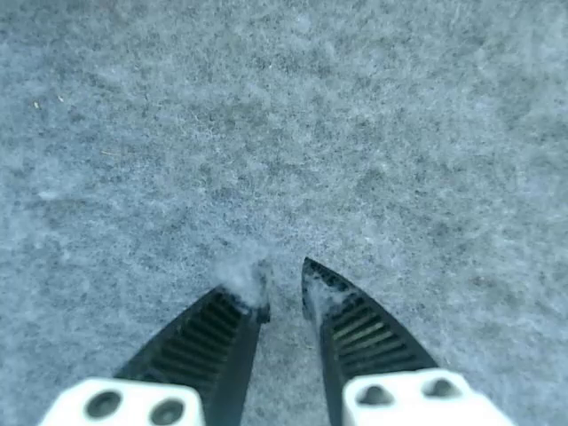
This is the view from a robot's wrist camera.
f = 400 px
- ok so the spot at pixel 371,31 and the spot at pixel 379,329, which one is further away from the camera in this shot
Format: JSON
- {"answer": "spot at pixel 371,31"}
- How much is the distance from the spot at pixel 456,350 to the spot at pixel 258,224 in inches? A rough figure will do. Format: JSON
- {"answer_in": 3}
- How far away from the viewer does the spot at pixel 531,117 sit in inches? A rough figure will do. Format: JSON
- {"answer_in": 5}
- In this image, is the spot at pixel 456,350 over 3 inches away from the camera? Format: JSON
- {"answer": true}
